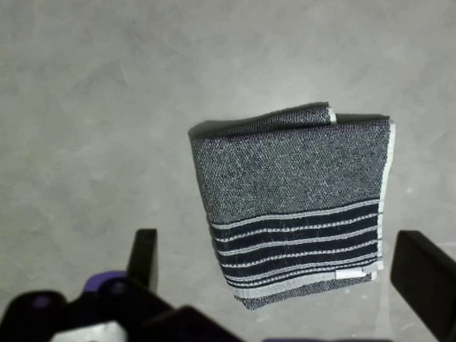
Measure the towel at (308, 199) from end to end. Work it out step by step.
Actual size ~ 23.5 cm
Endpoints: (209, 224), (386, 181)
Size in the image = sqrt((386 - 209)**2 + (224 - 181)**2) = 182 px
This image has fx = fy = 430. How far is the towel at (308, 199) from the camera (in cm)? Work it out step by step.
Depth = focal length * actual size / size in the image = 430 * 23.5 / 182 = 55.5 cm
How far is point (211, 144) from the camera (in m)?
0.520
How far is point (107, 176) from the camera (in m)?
0.578
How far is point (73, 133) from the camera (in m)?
0.554
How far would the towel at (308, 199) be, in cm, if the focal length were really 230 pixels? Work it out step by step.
Depth = focal length * actual size / size in the image = 230 * 23.5 / 182 = 29.7 cm
